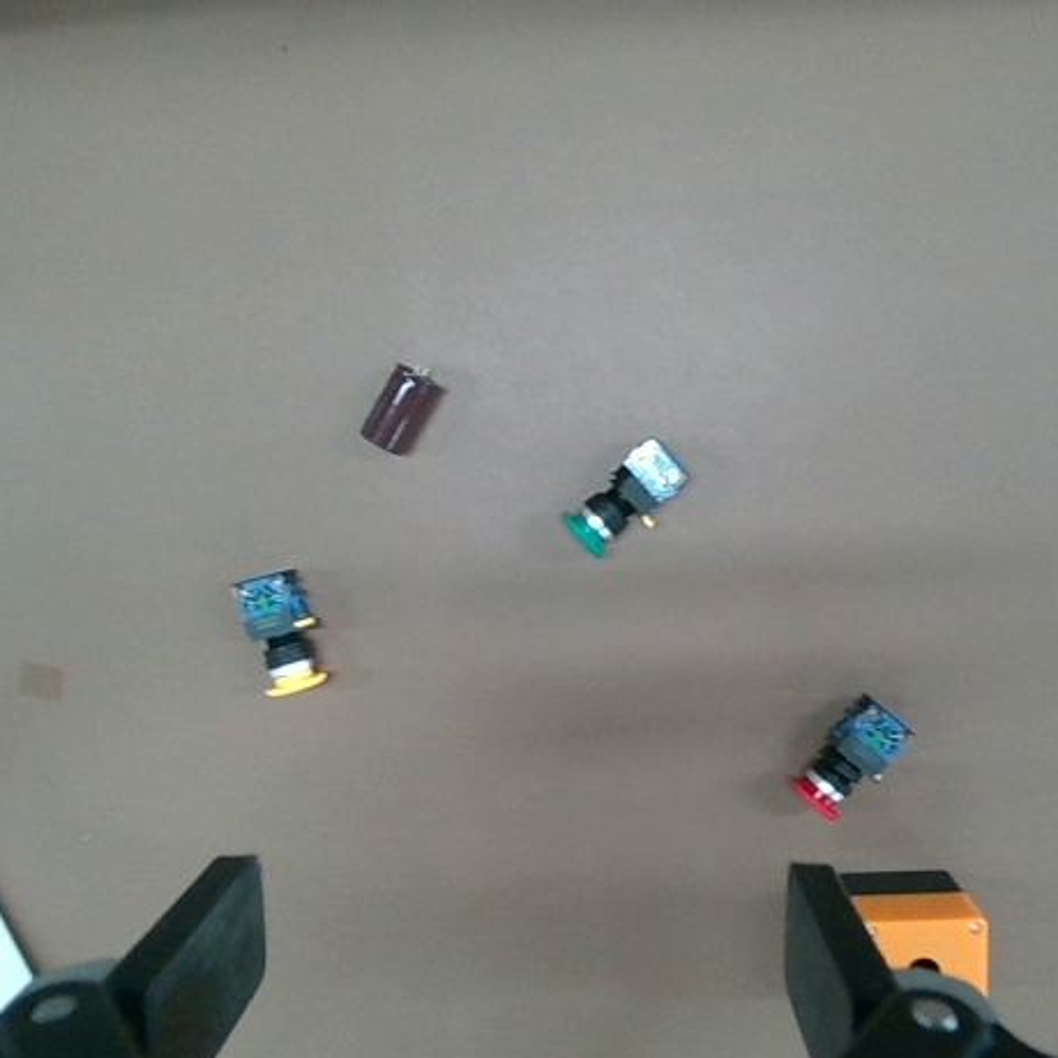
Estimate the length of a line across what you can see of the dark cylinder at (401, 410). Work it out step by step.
True size ≈ 5.4 cm
Edge pixels: (381, 445), (425, 369)
Size in the image = √((425 - 381)² + (445 - 369)²) = 88 px
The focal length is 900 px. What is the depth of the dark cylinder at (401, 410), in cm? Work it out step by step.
Distance = focal length × true size / size in the image = 900 × 5.4 / 88 = 55.2 cm
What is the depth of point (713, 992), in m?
0.617
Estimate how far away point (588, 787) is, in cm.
60.1
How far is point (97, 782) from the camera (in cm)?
61.9
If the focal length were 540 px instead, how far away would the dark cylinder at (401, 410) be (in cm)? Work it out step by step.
Distance = focal length × true size / size in the image = 540 × 5.4 / 88 = 33.1 cm
